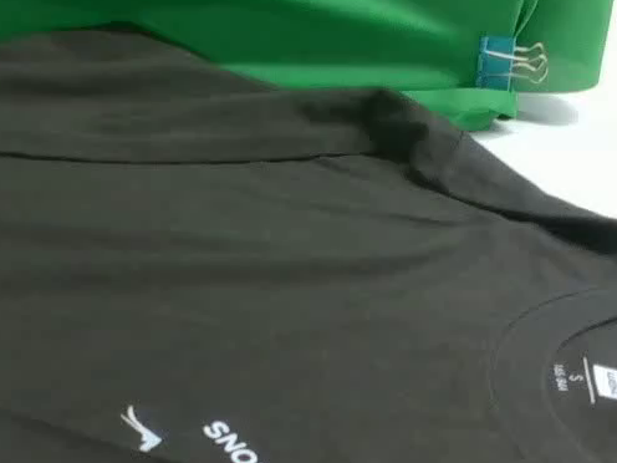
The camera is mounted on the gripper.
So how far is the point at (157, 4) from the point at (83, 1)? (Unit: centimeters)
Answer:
Approx. 4.2 cm
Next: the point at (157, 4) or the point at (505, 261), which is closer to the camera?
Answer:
The point at (505, 261)
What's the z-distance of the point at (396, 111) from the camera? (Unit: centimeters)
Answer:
Approx. 59.7 cm
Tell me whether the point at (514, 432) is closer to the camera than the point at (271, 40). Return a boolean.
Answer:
True
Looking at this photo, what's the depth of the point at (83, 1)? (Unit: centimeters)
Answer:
Approx. 64.6 cm
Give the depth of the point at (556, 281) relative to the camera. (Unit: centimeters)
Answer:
Approx. 49.2 cm
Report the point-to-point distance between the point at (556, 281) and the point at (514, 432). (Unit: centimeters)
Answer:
Approx. 11.2 cm
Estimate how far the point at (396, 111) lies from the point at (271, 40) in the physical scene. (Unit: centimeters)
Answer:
Approx. 10.1 cm
